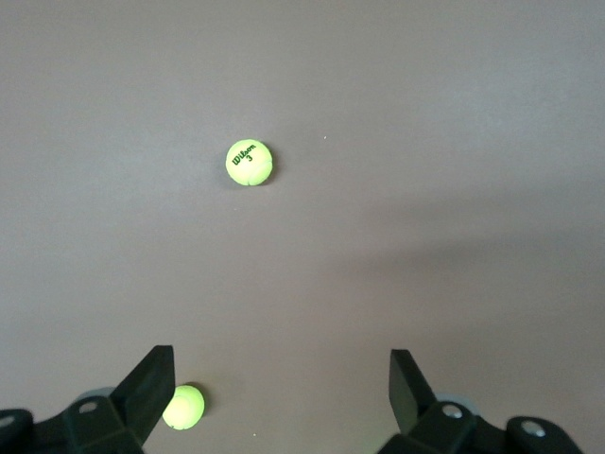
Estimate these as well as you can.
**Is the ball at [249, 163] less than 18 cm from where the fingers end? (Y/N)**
N.

